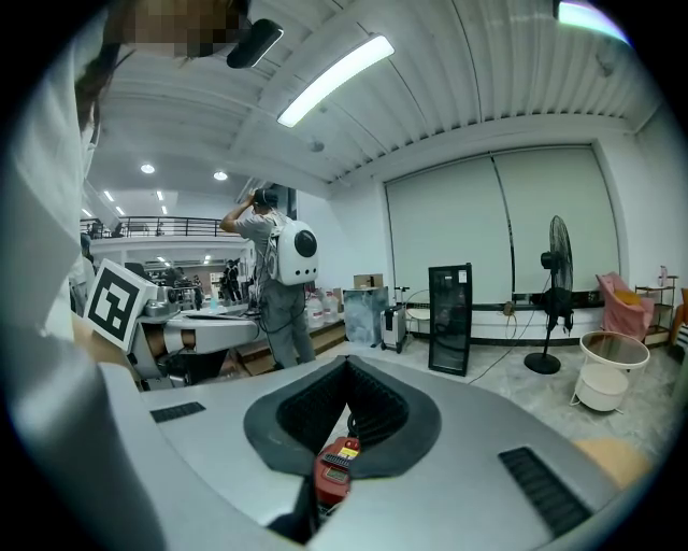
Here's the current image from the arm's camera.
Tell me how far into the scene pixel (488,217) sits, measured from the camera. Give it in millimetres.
About 1753 millimetres

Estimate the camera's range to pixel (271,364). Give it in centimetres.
About 164.4 centimetres

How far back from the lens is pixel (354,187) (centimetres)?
About 285.7 centimetres

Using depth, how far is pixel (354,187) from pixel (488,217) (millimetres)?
About 2311 millimetres

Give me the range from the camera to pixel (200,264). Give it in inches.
About 216.0 inches

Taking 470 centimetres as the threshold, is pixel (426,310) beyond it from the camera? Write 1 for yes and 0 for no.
0

